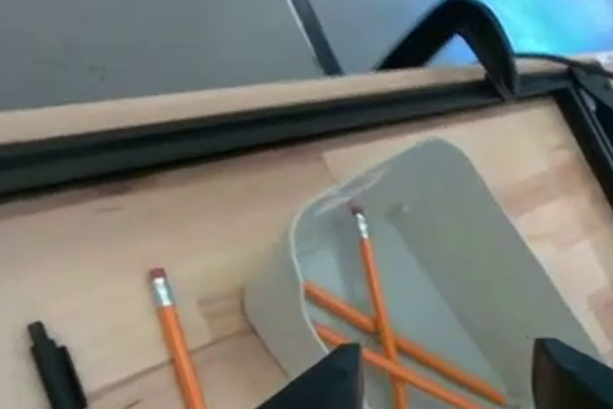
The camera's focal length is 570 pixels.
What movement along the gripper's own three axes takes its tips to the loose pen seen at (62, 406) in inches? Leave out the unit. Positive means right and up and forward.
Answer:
-5.9, -3.2, +4.2
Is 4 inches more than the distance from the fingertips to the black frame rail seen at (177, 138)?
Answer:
no
